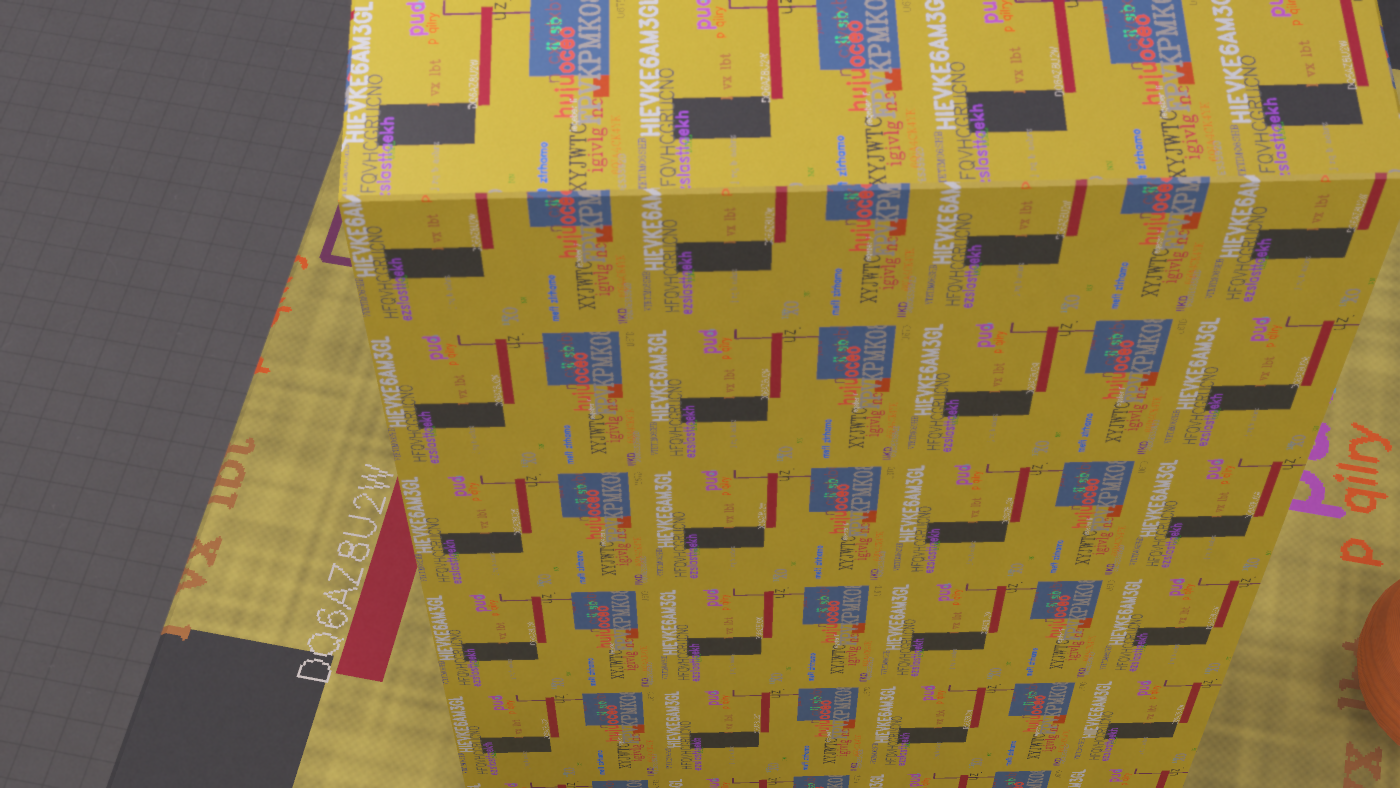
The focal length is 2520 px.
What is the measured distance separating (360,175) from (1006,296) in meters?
0.124

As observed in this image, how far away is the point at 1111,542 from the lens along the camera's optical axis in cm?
56.3

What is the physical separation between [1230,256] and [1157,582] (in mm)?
130

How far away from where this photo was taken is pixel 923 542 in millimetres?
561

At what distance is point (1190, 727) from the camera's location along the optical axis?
2.124 ft

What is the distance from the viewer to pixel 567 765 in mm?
659

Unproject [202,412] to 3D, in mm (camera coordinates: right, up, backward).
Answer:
(-293, -11, -1482)

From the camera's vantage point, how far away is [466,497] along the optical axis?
0.540m

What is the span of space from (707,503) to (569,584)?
48 mm

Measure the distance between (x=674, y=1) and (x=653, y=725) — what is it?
230 millimetres

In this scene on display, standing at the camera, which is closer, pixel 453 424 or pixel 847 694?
pixel 453 424

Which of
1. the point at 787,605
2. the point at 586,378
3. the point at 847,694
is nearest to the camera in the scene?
the point at 586,378

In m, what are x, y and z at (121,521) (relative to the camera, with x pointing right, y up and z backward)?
(-0.332, -0.073, -1.443)

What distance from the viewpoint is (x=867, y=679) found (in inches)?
24.39

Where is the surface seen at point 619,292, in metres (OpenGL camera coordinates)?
(-0.015, 0.019, -0.476)

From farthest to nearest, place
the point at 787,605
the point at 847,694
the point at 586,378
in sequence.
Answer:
the point at 847,694, the point at 787,605, the point at 586,378

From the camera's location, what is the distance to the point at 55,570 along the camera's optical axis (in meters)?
1.427

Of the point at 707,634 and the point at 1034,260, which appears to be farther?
the point at 707,634

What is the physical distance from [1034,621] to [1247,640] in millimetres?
139

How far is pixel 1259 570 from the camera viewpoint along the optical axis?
1.888 ft

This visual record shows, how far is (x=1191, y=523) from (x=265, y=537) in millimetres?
293

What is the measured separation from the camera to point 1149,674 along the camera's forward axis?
62.1 cm

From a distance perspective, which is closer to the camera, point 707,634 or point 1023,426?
point 1023,426
